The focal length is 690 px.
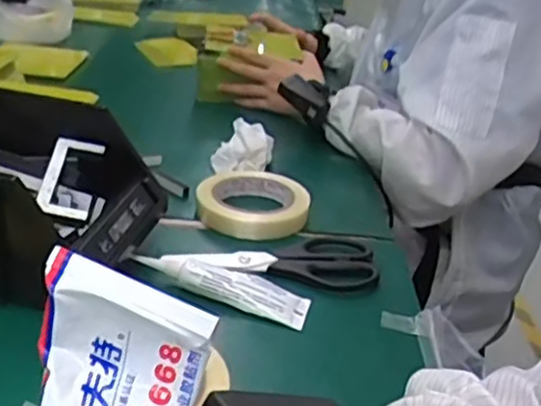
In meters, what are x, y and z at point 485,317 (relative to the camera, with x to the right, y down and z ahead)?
(0.311, 0.165, 1.005)

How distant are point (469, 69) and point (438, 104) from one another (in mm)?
65

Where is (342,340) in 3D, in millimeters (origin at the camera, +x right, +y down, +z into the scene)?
(57, 110, 555)

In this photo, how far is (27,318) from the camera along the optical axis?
0.533 meters

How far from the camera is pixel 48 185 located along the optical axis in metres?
0.544

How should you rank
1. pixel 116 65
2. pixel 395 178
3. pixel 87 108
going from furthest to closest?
1. pixel 116 65
2. pixel 395 178
3. pixel 87 108

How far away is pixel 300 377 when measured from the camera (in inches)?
21.38

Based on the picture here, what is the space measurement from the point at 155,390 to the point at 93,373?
18 mm

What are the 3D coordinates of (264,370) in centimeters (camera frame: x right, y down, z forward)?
(-0.5, 13.2, 54.1)

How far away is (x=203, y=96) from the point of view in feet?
3.267

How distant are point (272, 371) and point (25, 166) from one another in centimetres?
26.1

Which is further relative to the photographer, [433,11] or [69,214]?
[433,11]

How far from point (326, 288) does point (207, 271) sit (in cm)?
10.4

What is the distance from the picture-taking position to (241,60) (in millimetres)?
963

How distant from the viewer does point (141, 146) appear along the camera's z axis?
852 millimetres

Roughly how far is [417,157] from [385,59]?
0.223 metres

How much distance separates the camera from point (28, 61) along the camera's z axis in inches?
43.53

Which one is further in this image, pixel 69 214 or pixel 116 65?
pixel 116 65

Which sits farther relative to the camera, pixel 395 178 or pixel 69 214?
pixel 395 178

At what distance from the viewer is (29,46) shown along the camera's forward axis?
3.662 ft

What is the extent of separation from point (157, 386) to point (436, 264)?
81.6cm

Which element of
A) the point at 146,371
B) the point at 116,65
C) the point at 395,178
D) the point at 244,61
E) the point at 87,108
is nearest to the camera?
the point at 146,371

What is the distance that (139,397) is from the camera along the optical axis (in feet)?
0.633
